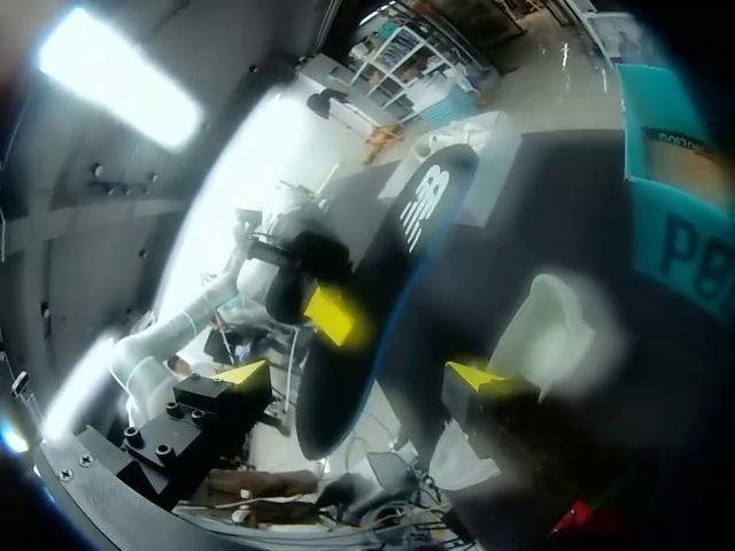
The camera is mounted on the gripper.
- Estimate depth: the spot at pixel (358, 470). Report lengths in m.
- 0.86 m
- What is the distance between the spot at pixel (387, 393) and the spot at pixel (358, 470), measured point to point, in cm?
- 78 cm
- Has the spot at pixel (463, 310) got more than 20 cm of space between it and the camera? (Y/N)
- Y
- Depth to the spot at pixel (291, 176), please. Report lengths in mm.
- 4118 mm
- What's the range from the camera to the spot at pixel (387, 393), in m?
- 0.45 m
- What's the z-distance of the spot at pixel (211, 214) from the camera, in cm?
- 367 cm
